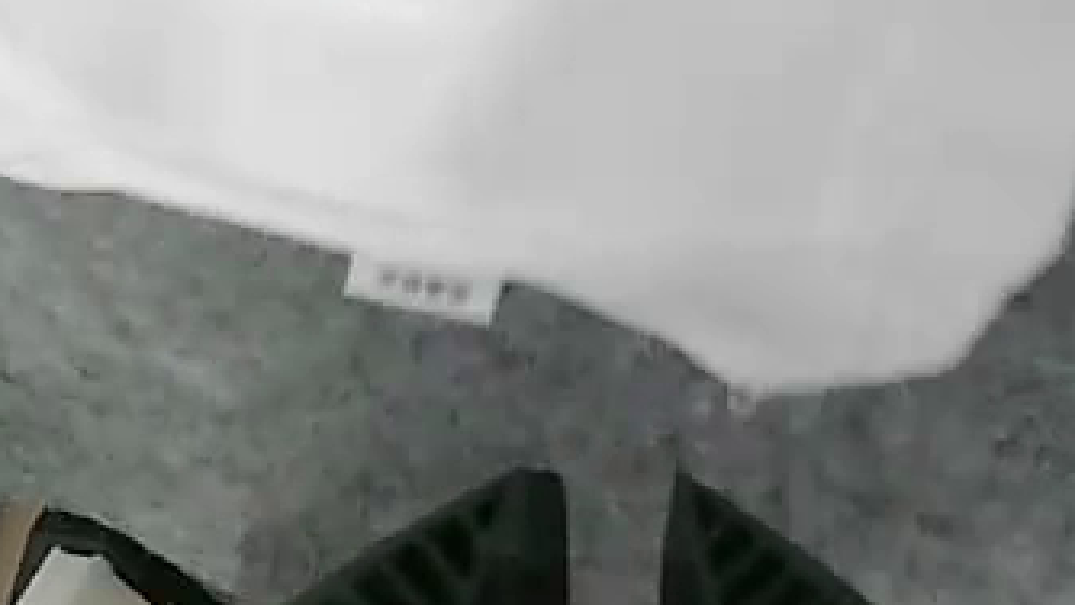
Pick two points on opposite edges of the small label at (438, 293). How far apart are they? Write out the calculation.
True size: about 1.8 cm
Opposite edges: (349, 277), (497, 305)
Size in pixels = sqrt((497 - 349)^2 + (305 - 277)^2) = 151 px
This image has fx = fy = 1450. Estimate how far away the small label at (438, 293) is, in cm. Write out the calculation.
Depth = focal length * true size / size in pixels = 1450 * 1.8 / 151 = 17.3 cm
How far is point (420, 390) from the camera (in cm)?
17.9
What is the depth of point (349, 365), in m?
0.179
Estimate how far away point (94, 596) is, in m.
0.232
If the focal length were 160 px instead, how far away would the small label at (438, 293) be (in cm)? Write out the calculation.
Depth = focal length * true size / size in pixels = 160 * 1.8 / 151 = 1.9 cm
